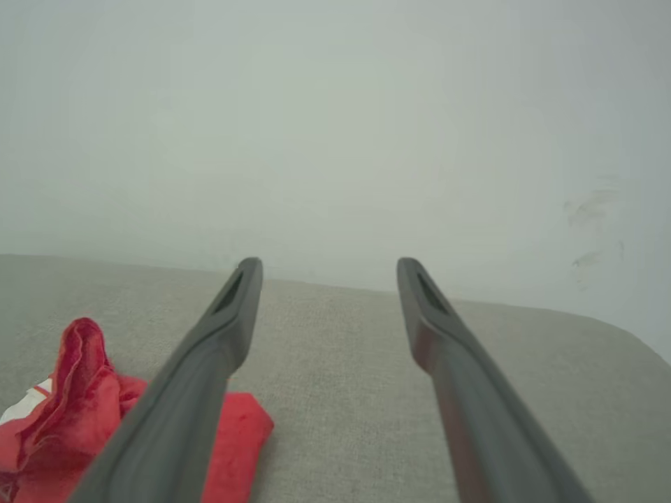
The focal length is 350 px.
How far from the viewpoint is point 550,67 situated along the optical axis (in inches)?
19.83

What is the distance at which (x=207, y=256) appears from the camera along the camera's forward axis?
0.707 metres

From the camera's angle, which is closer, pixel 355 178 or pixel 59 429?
pixel 59 429

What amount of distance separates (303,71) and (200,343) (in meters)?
0.578

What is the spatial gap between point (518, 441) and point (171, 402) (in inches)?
2.44

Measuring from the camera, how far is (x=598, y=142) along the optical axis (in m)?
0.530

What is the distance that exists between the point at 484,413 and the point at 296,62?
1.980 ft

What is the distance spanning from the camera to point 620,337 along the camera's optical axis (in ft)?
1.456

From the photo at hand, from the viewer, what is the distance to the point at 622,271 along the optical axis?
59.4cm

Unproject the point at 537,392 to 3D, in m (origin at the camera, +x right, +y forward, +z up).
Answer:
(0.190, 0.324, -0.133)

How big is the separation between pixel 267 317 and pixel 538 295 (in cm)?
50.6

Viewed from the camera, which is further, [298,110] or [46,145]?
[46,145]

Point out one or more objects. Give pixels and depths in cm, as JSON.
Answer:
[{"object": "garment", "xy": [76, 405], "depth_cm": 20.2}]

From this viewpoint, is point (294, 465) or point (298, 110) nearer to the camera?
point (294, 465)

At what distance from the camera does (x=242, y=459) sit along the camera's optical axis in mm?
215

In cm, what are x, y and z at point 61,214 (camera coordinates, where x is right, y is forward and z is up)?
(-61.4, 73.4, 8.2)

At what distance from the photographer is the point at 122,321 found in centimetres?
38.4

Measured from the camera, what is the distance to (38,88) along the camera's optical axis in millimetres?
636
